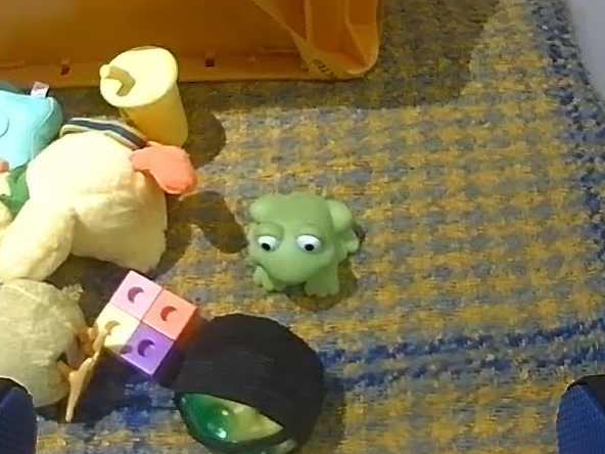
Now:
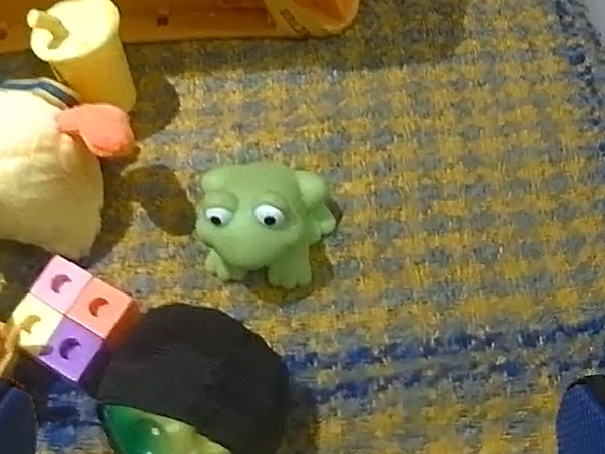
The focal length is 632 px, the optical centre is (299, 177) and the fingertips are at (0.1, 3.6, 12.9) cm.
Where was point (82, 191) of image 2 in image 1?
[151, 218]
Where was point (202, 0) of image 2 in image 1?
[244, 47]
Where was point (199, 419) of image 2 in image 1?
[258, 403]
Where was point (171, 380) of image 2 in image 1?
[233, 374]
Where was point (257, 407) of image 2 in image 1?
[299, 394]
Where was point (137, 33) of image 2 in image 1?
[188, 73]
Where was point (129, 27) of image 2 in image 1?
[182, 70]
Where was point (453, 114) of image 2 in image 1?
[457, 149]
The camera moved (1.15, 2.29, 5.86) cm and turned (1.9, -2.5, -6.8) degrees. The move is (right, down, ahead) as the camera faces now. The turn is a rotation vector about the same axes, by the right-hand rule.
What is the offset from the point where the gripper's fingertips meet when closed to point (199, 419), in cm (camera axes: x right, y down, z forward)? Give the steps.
Same point in image 1: (258, 403)
Lens distortion: large, but it has little effect on this depth
Without the rotation = (258, 403) rotated by (-1.9, 2.5, 6.8) degrees = (257, 421)
Parallax in x = 257 - 199 = 58 px
Pixels from centre = 257 - 299 = -42 px
Depth = (focal length × move right - pixels from centre × move ahead) / parallax = (632 × 1.15 - (-42) × 5.86) / 58 = (726.8 - (-246.12)) / 58 = 972.92 / 58 = 16.8 cm
Right of the camera ≈ -2.8 cm
Down from the camera ≈ 6.9 cm
Offset = (right, down, depth) - fingertips = (-2.8, 6.9, 16.8) - (0.1, 3.6, 12.9) = (-2.9, 3.3, 3.9) cm
If I closed now, would that point be between the fingertips? no
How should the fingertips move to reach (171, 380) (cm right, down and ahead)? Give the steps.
Same point in image 1: (233, 374)
Lens distortion: large, but it has little effect on this depth
Without the rotation = (233, 374) rotated by (-1.9, 2.5, 6.8) degrees = (236, 389)
Parallax in x = 236 - 171 = 65 px
Pixels from centre = 236 - 299 = -63 px
Depth = (focal length × move right - pixels from centre × move ahead) / parallax = (632 × 1.15 - (-63) × 5.86) / 65 = (726.8 - (-369.18)) / 65 = 1095.98 / 65 = 16.9 cm
Right of the camera ≈ -3.6 cm
Down from the camera ≈ 5.7 cm
Offset = (right, down, depth) - fingertips = (-3.6, 5.7, 16.9) - (0.1, 3.6, 12.9) = (-3.7, 2.1, 4.0) cm
If I closed now, would that point be between the fingertips? no
